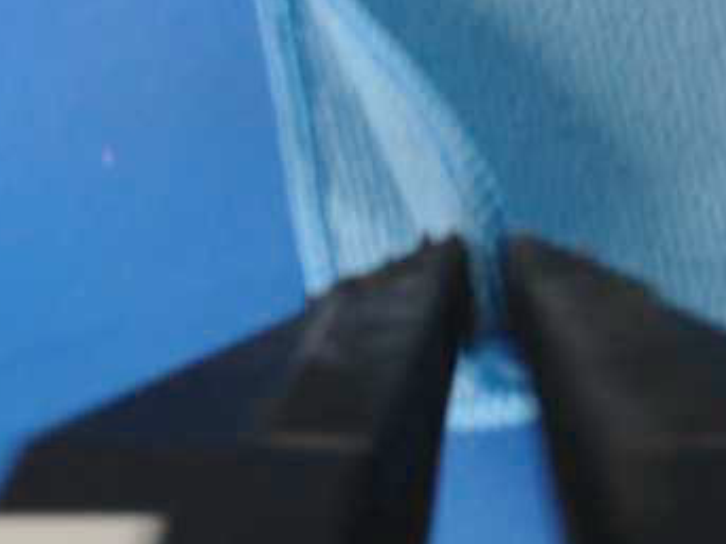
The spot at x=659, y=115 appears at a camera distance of 0.190 metres.
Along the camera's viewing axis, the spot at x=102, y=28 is 0.216 metres out.
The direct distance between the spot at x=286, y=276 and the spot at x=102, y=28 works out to 0.049 metres.
